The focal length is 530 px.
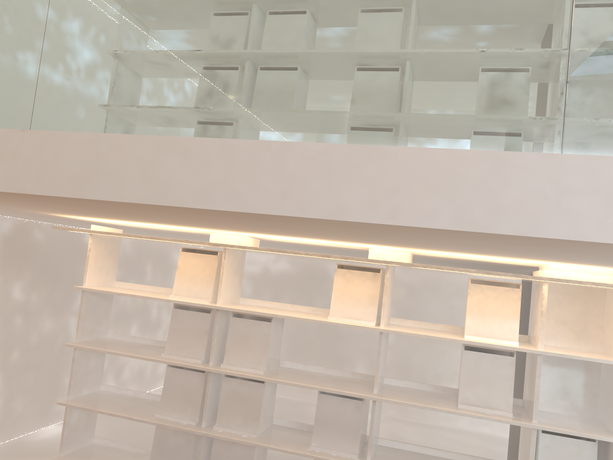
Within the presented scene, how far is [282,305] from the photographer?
10.2 feet

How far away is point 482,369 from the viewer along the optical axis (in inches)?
101

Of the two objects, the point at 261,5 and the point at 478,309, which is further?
the point at 478,309

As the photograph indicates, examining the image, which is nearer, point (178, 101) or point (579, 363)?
point (178, 101)

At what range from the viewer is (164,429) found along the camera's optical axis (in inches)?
117

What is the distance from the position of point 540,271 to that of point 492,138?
1.29 metres

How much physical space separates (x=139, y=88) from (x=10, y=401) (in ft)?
12.0

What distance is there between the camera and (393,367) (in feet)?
21.8

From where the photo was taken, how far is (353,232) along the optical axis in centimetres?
190

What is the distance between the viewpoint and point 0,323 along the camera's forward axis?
4.20 metres

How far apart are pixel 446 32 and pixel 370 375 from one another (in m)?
1.95

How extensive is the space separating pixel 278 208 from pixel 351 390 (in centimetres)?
143

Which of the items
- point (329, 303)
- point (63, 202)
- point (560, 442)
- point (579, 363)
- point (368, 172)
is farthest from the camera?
point (329, 303)

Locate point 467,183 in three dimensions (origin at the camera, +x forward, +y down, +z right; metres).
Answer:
(1.43, -0.12, 0.43)

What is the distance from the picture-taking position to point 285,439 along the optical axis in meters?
2.80

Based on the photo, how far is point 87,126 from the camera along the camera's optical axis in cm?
190

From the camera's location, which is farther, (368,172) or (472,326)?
(472,326)

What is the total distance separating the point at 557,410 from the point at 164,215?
7.01ft

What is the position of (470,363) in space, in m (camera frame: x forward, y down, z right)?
(2.59, 0.65, 0.80)

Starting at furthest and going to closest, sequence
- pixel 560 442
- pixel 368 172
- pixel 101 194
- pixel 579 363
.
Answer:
pixel 579 363 → pixel 560 442 → pixel 101 194 → pixel 368 172

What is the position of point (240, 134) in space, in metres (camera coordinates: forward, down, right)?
(1.74, -0.31, -0.21)

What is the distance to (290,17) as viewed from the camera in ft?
5.70

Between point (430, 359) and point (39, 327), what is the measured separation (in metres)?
4.36
